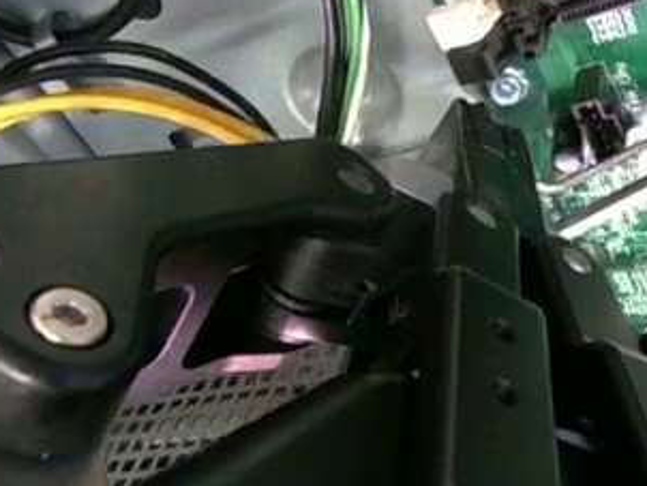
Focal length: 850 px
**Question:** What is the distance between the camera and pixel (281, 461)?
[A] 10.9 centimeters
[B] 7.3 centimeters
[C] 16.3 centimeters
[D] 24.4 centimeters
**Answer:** [B] 7.3 centimeters

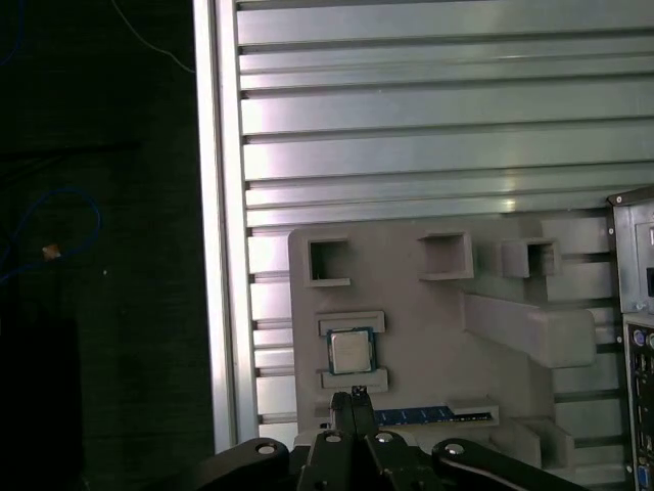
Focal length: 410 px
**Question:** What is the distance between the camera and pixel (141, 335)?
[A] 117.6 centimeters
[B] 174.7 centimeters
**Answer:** [A] 117.6 centimeters

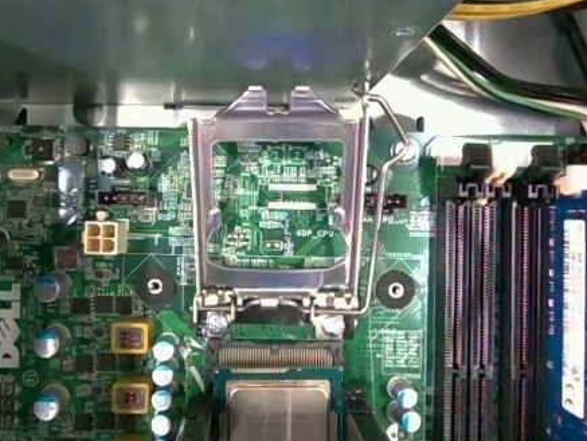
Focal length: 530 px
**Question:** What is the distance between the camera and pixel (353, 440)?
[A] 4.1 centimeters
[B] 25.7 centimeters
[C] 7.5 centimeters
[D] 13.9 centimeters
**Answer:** [D] 13.9 centimeters

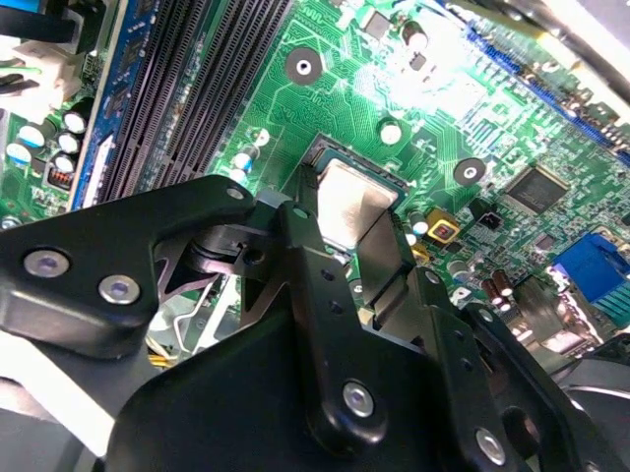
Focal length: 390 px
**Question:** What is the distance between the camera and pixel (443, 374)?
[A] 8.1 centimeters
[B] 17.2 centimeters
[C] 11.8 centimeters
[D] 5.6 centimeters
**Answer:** [A] 8.1 centimeters

